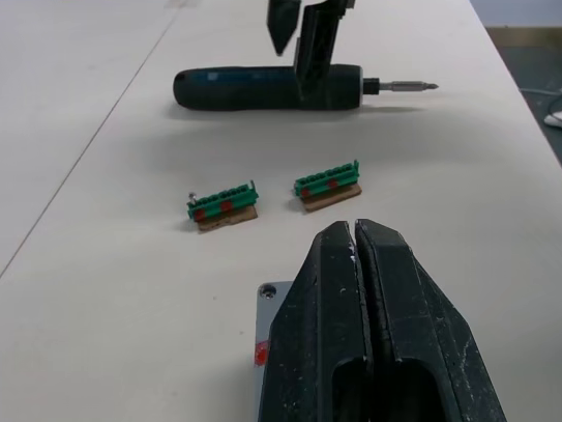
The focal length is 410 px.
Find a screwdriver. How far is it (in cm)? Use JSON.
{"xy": [210, 88], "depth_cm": 32.4}
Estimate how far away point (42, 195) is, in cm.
28.4
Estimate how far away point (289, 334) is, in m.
0.063
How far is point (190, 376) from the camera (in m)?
0.184
